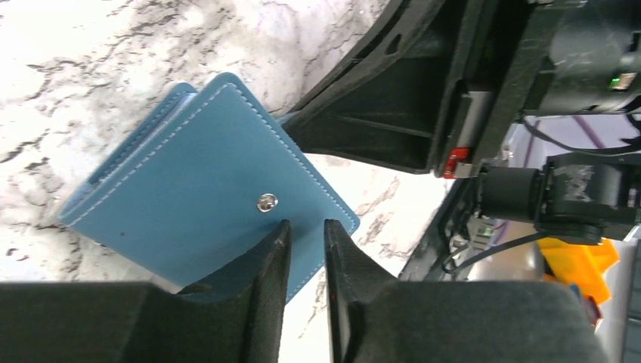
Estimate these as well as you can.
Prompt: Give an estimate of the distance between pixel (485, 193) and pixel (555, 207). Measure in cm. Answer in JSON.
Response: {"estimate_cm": 7.5}

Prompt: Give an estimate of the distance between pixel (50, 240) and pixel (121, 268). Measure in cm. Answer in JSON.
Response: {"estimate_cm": 2.8}

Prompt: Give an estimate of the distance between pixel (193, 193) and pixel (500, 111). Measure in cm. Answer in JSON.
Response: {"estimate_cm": 12.0}

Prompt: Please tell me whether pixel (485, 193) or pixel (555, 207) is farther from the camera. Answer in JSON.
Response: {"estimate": "pixel (485, 193)"}

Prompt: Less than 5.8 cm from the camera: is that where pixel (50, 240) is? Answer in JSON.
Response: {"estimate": false}

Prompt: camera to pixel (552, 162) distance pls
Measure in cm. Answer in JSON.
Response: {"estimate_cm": 33.6}

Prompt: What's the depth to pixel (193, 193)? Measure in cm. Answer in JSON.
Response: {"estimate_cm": 12.3}

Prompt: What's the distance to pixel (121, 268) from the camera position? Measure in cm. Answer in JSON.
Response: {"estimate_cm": 13.6}

